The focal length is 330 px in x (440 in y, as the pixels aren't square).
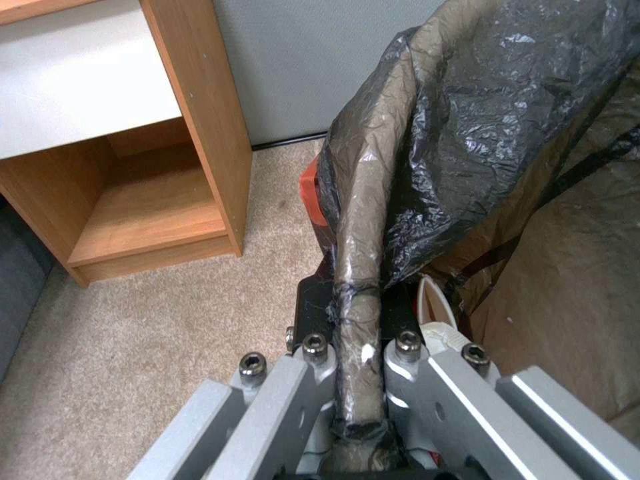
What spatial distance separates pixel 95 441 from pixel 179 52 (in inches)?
20.86

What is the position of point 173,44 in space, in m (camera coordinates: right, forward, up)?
(-0.236, 0.521, 0.241)

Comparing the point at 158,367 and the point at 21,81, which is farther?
the point at 158,367

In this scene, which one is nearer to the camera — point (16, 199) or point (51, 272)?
point (16, 199)

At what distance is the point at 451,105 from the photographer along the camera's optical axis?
0.430 ft

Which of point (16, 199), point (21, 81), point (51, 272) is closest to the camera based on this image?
point (21, 81)

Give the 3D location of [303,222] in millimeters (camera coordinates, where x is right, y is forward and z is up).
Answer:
(-40, 780, 37)

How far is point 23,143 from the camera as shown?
22.04 inches

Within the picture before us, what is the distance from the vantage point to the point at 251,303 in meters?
0.68

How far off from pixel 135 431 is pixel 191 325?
0.17m

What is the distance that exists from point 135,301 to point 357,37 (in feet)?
2.28

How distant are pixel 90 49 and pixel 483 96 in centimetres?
56.9

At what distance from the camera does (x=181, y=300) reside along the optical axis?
0.71 m

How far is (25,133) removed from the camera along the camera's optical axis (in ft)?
1.81

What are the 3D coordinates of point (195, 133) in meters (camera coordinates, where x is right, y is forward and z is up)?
(-0.220, 0.576, 0.146)

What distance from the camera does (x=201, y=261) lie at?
0.76 m

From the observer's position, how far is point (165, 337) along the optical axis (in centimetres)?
66.4

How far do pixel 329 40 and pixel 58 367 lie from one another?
0.81 meters

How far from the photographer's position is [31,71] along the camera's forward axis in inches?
19.36

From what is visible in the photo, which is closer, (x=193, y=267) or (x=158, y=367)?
(x=158, y=367)

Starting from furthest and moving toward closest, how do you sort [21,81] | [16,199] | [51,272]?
[51,272]
[16,199]
[21,81]

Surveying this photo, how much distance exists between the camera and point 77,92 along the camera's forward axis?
518mm

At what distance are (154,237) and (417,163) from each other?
729 millimetres
